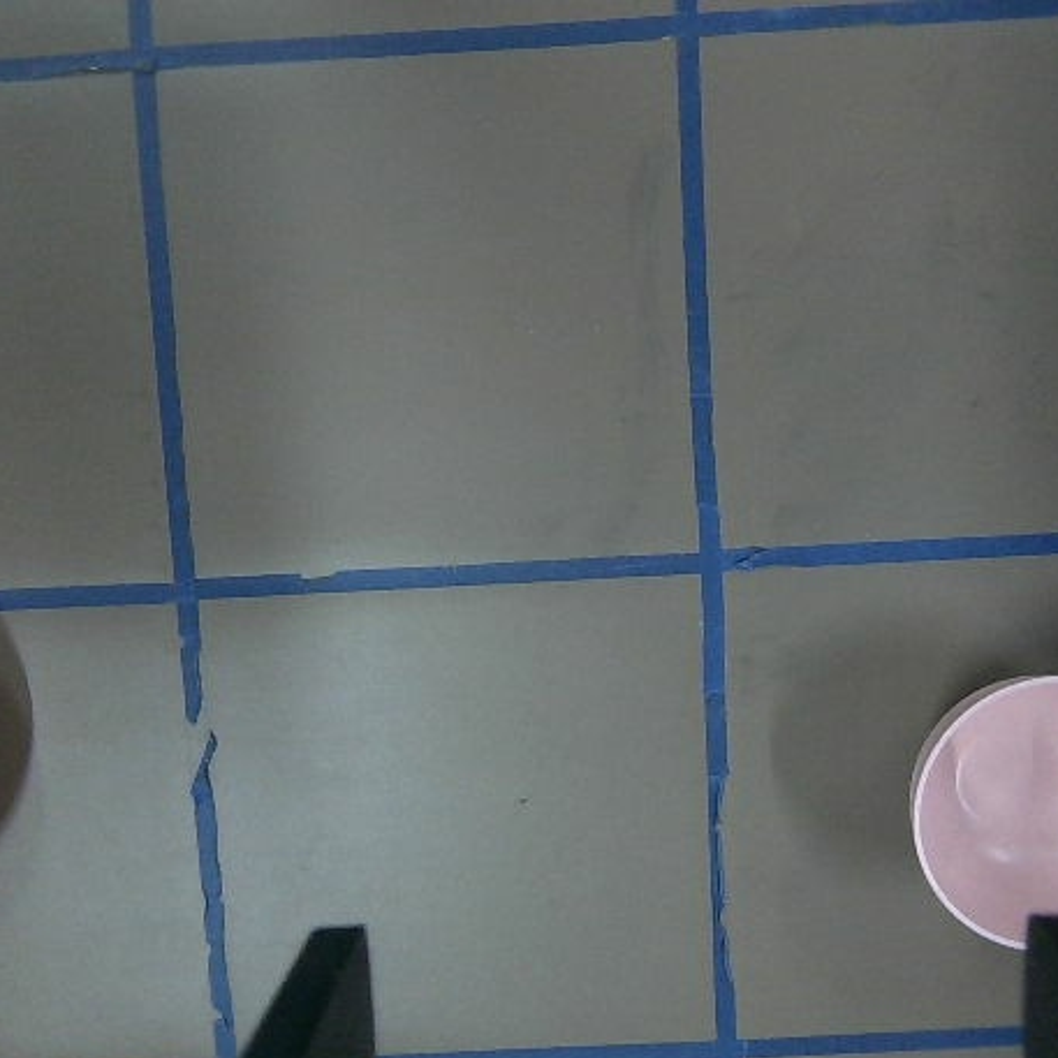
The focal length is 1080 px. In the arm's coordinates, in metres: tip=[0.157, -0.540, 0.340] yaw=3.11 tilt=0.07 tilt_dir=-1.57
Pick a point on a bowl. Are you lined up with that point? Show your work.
Bowl: at (1054, 809)
Spot straight below the gripper: (646, 657)
Error right in the picture: about 0.187 m
Error up in the picture: about -0.074 m
Picture right, in the arm's axes = (cos(yaw), sin(yaw)) = (cos(3.11), sin(3.11)) = (-1.000, 0.032)
Picture up, in the arm's axes = (-sin(yaw), cos(yaw)) = (-0.032, -1.000)
Move = error right * picture right + error up * picture up = 0.187 * (-1.000, 0.032) + (-0.074) * (-0.032, -1.000) = (-0.185, 0.080) m
New position = tip + move = (0.157, -0.540) + (-0.185, 0.080) = (-0.028, -0.460) m
Distance to move = sqrt((-0.185)^2 + 0.080^2) = 0.202 m
Lined up (within 0.02 m)? 0.202 >= 0.02, so no
